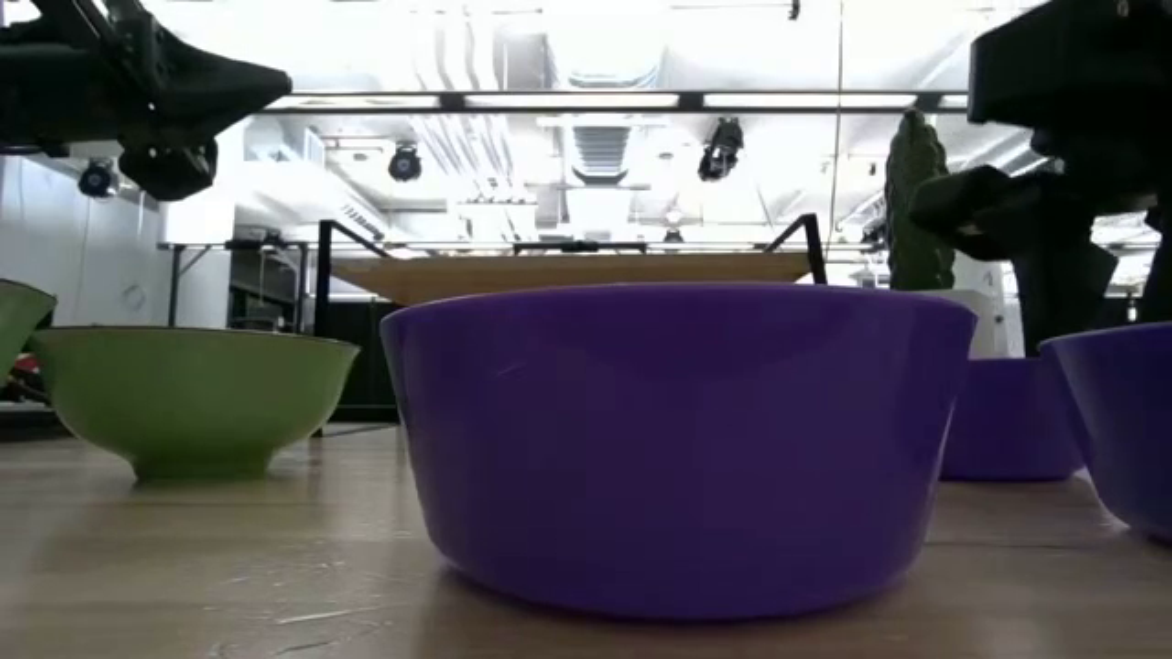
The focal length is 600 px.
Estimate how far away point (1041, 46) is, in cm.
20.8
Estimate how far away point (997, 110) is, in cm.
23.4
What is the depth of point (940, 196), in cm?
29.5
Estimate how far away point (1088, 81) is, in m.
0.20
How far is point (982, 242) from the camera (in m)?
0.33
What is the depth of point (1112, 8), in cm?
18.8
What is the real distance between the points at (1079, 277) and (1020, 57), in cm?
10.1
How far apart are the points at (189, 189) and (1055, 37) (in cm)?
50.0
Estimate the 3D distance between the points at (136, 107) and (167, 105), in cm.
2.7
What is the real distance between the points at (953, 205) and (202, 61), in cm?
44.1
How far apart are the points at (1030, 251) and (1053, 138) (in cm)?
4.7
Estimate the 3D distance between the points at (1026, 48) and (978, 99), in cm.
2.2
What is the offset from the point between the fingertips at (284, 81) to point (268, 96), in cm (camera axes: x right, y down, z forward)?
-0.9, 1.1, -0.4
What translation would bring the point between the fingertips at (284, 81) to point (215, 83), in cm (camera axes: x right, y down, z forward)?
-2.9, 1.3, -2.8
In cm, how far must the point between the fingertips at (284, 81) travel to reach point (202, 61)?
4.7
